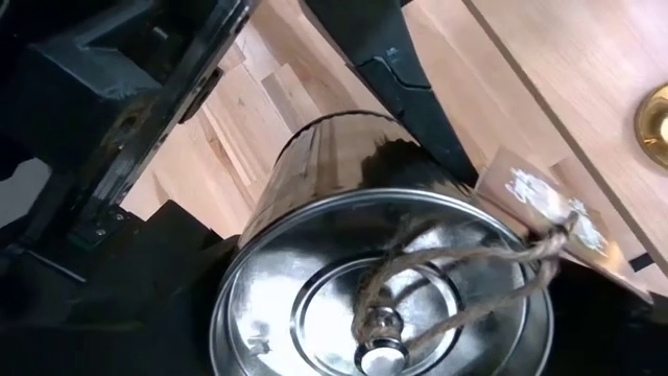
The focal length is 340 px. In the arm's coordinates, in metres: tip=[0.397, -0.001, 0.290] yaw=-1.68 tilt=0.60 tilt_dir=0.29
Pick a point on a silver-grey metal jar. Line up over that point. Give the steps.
Silver-grey metal jar: pixel (360, 198)
Spot straight below the gripper: (372, 246)
Gap right in the picture ≈ 0.005 m (as if seen from straight overhead; perspective puts the point's pixel left of the landing spot)
Gap up in the picture ≈ 0.009 m
Picture right, in the arm's axes = (cos(yaw), sin(yaw)) = (cos(-1.68), sin(-1.68)) = (-0.109, -0.994)
Picture up, in the arm's axes = (-sin(yaw), cos(yaw)) = (0.994, -0.109)
Move = gap right × picture right + gap up × picture up = 0.005 × (-0.109, -0.994) + 0.009 × (0.994, -0.109) = (0.008, -0.006) m
New position = tip + move = (0.397, -0.001) + (0.008, -0.006) = (0.405, -0.007) m
Length of the move = √(0.008² + (-0.006)²) = 0.010 m
Lined up before moving (within 0.02 m)? 0.010 < 0.02, so yes
